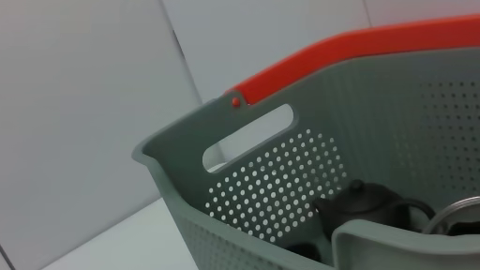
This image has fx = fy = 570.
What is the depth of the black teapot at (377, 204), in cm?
54.1
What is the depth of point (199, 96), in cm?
93.3
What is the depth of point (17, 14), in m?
0.794
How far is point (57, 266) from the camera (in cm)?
86.5
